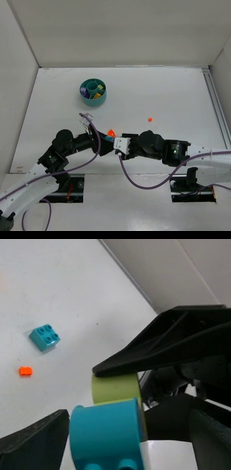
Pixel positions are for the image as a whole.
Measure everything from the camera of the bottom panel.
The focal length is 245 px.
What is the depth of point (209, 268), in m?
0.669
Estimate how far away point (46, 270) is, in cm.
45.9
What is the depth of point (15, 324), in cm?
36.5
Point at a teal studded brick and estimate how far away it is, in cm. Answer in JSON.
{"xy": [112, 459], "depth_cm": 11.1}
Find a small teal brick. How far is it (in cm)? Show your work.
Location: (44, 337)
Opposite edges: (36, 328), (52, 346)
Apparent size = √((52 - 36)² + (346 - 328)²) = 24 px
Real size ≈ 3.5 cm
Depth = focal length × real size / apparent size = 245 × 3.5 / 24 = 35.7 cm
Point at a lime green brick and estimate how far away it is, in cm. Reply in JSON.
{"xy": [114, 389], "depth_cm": 16.1}
